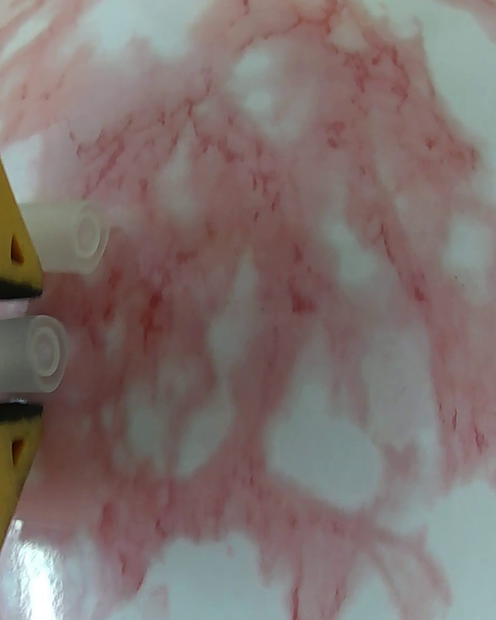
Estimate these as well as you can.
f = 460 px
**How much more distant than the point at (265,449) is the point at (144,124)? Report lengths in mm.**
Around 26 millimeters deeper.

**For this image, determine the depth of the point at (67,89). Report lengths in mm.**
The camera is 118 millimeters from the point at (67,89).

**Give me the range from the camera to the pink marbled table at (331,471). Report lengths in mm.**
About 78 millimeters from the camera.

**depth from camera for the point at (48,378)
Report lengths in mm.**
Estimated at 91 millimeters.

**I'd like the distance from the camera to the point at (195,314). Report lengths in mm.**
91 millimeters, roughly.

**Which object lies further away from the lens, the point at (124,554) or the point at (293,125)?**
I think the point at (293,125).

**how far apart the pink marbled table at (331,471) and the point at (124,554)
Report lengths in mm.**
Close to 43 millimeters.

